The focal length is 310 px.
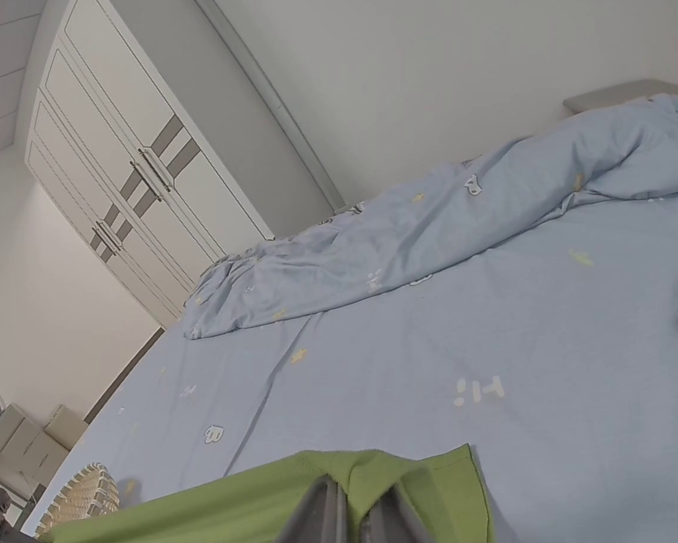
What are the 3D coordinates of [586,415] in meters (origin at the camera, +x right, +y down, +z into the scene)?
(0.201, 0.109, 0.187)

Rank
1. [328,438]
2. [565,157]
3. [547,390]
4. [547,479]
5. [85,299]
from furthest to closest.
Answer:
[85,299]
[565,157]
[328,438]
[547,390]
[547,479]

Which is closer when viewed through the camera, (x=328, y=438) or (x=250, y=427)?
(x=328, y=438)

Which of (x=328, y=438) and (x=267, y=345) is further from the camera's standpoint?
(x=267, y=345)

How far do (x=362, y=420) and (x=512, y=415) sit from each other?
15.9 cm

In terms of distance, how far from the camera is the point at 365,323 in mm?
473

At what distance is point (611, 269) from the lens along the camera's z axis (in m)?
0.289

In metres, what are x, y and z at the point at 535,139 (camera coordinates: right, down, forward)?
(0.370, -0.264, 0.514)

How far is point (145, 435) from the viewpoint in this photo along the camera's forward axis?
0.553 metres

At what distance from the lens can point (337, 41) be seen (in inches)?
47.72

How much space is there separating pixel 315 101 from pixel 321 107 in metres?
0.037

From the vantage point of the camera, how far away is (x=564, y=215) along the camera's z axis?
16.72 inches

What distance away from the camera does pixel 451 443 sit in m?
0.236

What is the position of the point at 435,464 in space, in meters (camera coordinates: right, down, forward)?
(0.083, 0.163, 0.223)

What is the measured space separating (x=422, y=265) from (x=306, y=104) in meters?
1.266

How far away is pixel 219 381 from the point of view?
56.8 cm

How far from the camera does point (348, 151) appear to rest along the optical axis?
150.9 cm

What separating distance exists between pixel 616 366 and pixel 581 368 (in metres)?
0.032

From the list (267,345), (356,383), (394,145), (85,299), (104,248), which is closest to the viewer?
(356,383)

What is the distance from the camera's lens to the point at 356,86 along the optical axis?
4.281ft

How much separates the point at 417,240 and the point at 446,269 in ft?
0.246

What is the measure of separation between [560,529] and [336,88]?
5.195 ft

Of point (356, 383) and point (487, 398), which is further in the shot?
point (356, 383)
